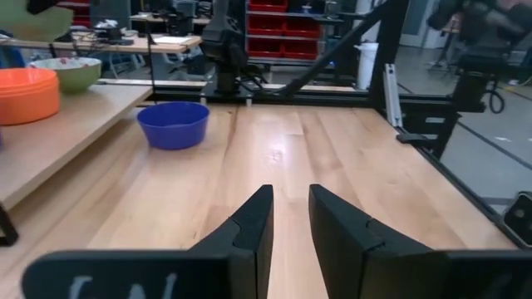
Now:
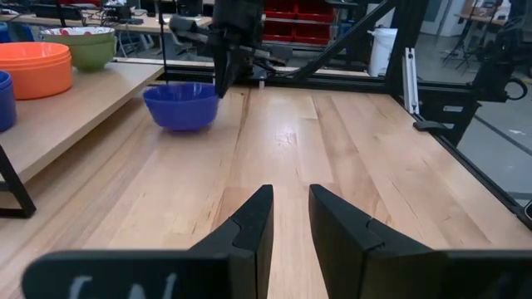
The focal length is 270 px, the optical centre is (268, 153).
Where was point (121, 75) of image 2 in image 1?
[110, 97]
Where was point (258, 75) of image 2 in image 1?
[245, 93]
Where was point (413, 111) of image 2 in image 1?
[396, 124]
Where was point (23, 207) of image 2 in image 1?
[6, 234]
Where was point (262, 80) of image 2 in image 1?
[249, 98]
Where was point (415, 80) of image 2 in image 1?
[396, 94]
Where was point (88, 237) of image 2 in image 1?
hidden
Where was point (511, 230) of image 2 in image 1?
[490, 239]
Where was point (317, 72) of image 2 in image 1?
[302, 89]
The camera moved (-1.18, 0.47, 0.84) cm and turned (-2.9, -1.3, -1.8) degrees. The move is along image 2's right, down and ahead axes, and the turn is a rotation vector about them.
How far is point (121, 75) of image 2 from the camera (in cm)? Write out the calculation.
Same point in image 1: (110, 97)
Lens distortion: small
Without the rotation = (110, 97) rotated by (2.9, 1.3, 1.8) degrees = (118, 79)
Parallax in y = 79 - 75 = 4 px, too small to triangulate
Estimated depth ~ 51.5 cm
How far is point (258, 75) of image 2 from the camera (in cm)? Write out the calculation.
Same point in image 1: (245, 93)
Lens distortion: small
Without the rotation = (245, 93) rotated by (2.9, 1.3, 1.8) degrees = (253, 78)
Parallax in x = 253 - 258 = -5 px, too small to triangulate
Estimated depth ~ 63.7 cm
